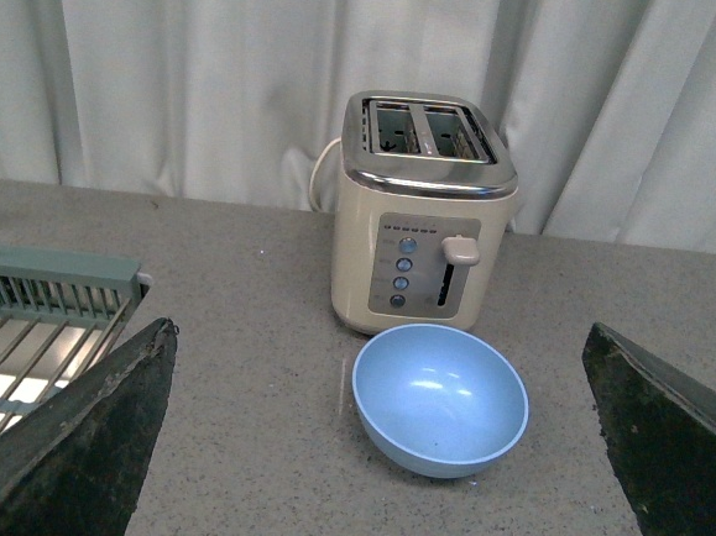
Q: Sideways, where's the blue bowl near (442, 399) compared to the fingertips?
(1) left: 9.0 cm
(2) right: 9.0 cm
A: 2
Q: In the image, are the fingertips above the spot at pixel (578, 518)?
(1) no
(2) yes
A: 2
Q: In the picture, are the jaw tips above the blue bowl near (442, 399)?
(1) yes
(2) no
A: 1
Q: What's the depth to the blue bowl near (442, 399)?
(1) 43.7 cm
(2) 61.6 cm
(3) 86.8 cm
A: 1
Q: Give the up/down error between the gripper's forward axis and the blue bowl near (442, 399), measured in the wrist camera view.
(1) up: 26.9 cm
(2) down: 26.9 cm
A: 2
